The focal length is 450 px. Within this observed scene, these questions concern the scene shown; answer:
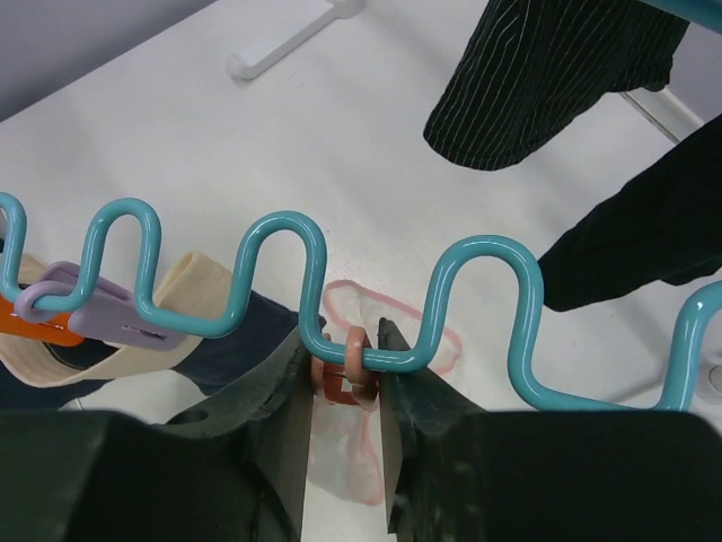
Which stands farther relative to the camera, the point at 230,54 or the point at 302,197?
the point at 230,54

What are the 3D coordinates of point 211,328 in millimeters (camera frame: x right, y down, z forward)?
(-39, 14, 115)

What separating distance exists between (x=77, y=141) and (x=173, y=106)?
5.10 inches

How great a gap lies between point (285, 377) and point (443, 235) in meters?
0.406

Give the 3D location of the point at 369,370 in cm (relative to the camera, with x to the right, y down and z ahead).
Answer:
(0.1, 2.4, 10.9)

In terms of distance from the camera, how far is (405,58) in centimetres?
56.2

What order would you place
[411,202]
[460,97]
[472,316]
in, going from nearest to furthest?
[460,97] → [472,316] → [411,202]

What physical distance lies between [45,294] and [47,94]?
625mm

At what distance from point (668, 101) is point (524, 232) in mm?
242

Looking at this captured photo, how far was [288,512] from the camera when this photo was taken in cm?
9.2

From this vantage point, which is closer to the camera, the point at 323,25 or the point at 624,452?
the point at 624,452

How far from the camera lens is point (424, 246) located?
48.1cm

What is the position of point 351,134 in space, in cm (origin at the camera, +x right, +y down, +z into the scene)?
(-1.4, -16.6, 53.2)

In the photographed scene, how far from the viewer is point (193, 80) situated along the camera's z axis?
57.6cm

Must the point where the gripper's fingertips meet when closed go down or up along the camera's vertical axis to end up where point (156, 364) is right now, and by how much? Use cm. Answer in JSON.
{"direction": "down", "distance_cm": 2.7}

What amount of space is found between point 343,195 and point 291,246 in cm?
8.3

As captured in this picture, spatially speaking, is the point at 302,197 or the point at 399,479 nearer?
the point at 399,479

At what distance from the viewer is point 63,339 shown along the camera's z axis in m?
0.204

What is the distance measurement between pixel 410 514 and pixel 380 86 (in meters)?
0.555

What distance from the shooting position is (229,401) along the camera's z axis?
82 mm

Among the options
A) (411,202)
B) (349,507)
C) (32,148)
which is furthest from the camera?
(32,148)

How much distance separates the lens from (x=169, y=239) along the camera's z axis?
0.508 metres

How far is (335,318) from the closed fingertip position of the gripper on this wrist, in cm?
31.7

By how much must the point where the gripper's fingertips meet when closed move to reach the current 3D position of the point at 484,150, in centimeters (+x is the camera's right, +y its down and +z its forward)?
(7.0, -8.5, 9.0)

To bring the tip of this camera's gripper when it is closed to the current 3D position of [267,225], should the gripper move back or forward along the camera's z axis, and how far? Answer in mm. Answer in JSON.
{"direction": "back", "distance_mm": 38}

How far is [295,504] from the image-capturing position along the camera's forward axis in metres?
0.101

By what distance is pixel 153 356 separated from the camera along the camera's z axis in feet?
0.719
